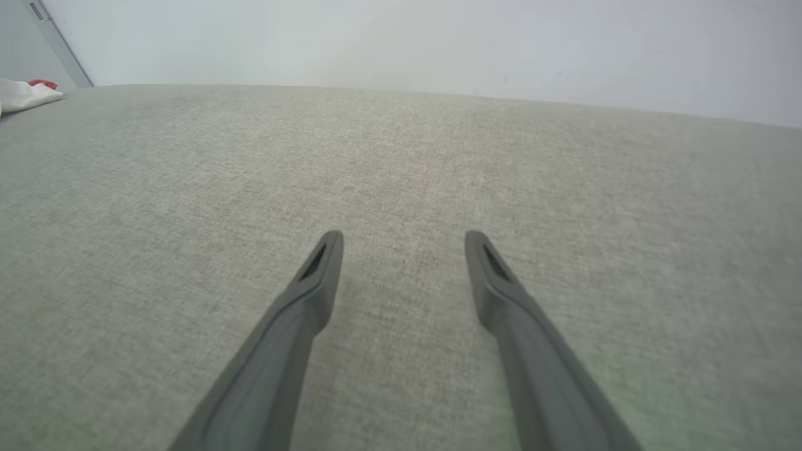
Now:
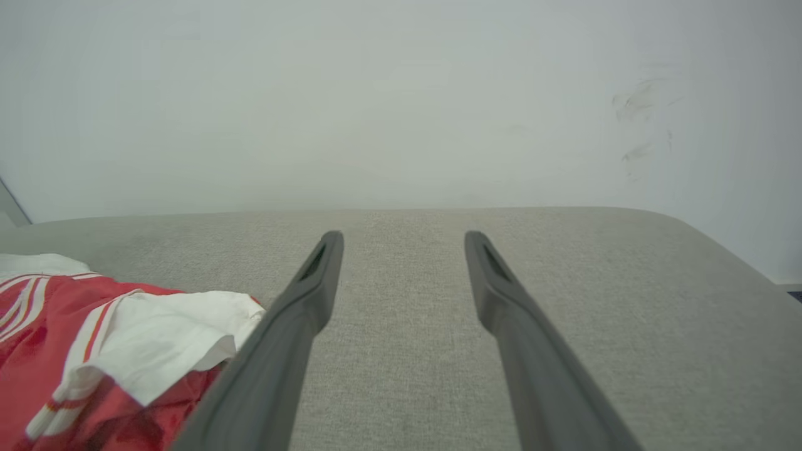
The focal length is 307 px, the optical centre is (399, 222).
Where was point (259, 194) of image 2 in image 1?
[331, 77]
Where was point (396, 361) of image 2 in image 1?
[634, 362]
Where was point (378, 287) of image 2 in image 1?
[545, 196]
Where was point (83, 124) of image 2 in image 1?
out of view
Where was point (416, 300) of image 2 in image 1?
[635, 233]
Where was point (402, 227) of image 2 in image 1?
[556, 116]
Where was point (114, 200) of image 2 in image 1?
[175, 74]
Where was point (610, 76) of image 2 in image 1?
out of view
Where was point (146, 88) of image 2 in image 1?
out of view
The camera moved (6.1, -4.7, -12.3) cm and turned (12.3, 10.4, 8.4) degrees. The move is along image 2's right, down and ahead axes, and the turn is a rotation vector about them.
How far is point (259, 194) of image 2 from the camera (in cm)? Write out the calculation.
Same point in image 1: (331, 77)
Lens distortion: small
Without the rotation = (331, 77) rotated by (-12.3, -10.4, -8.4) degrees = (261, 160)
Disparity in y = 160 - 194 = -34 px
Pixels from centre = 160 - 222 = -62 px
Depth = (focal length * move down - pixels from centre * move ahead) / disparity = (307 * (-4.7) - (-62) * (-12.3)) / (-34) = (-1442.9 - 762.6) / (-34) = -2205.5 / (-34) = 64.9 cm
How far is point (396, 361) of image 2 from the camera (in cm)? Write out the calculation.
Same point in image 1: (634, 362)
Lens distortion: small
Without the rotation = (634, 362) rotated by (-12.3, -10.4, -8.4) degrees = (597, 394)
Disparity in x = 597 - 396 = 201 px
Pixels from centre = 597 - 399 = 198 px
Depth = (focal length * move right - pixels from centre * move ahead) / disparity = (307 * 6.1 - 198 * (-12.3)) / 201 = (1872.7 - (-2435.4)) / 201 = 4308.1 / 201 = 21.4 cm
